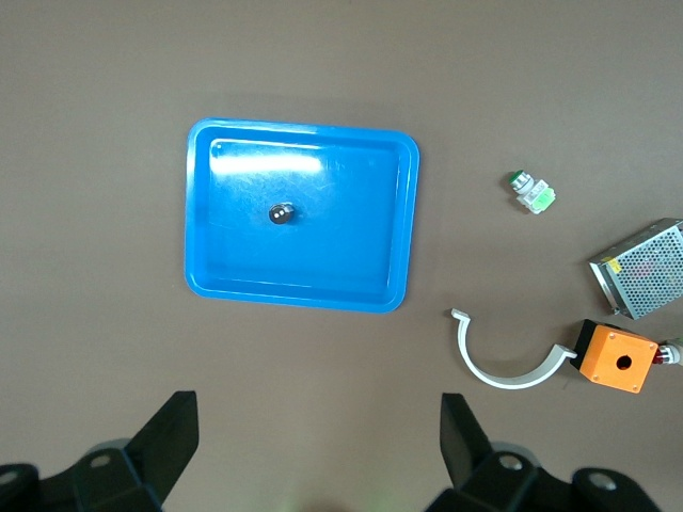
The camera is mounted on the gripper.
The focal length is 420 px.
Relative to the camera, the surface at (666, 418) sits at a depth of 65.8 cm.
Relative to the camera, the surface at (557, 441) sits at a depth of 67.2 cm.
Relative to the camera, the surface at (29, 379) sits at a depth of 69.4 cm.
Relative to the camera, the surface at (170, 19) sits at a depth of 59.2 cm.
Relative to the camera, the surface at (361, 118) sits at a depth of 60.4 cm.
